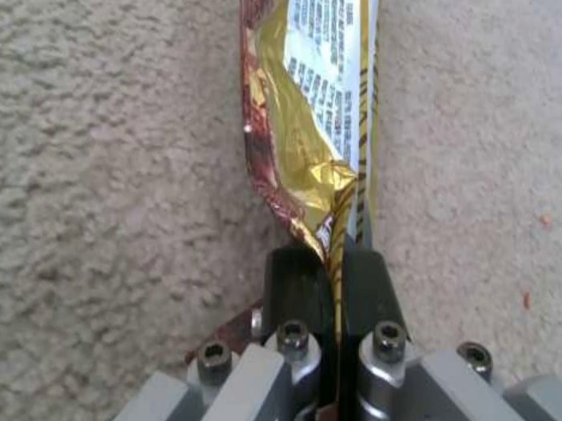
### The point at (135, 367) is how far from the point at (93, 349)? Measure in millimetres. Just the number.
11

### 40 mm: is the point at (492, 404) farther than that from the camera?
yes

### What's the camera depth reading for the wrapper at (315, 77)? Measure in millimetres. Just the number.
122

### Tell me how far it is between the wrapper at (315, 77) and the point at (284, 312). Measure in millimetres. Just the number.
56

